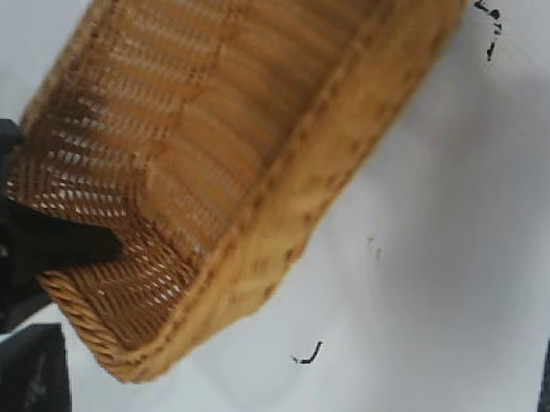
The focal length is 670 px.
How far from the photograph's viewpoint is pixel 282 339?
0.392 m

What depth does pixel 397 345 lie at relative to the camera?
1.142 ft

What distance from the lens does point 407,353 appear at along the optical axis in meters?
0.344

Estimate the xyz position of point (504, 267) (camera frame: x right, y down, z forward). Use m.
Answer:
(0.111, 0.030, 0.320)

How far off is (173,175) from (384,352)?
17.0 centimetres

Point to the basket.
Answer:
[275,100]

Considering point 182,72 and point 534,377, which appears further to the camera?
point 182,72

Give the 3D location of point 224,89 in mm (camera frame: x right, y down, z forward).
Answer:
(-31, -72, 415)

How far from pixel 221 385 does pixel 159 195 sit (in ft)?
0.406

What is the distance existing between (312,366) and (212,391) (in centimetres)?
7.6

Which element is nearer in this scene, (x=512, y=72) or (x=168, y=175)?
(x=512, y=72)

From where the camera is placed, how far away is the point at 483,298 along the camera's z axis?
12.78 inches

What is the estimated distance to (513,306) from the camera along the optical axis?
0.316 m

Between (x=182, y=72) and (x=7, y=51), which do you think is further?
(x=7, y=51)

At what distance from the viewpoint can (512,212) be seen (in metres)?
0.321

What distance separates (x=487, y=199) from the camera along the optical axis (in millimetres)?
329

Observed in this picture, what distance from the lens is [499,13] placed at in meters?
0.338

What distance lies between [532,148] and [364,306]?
0.120 m
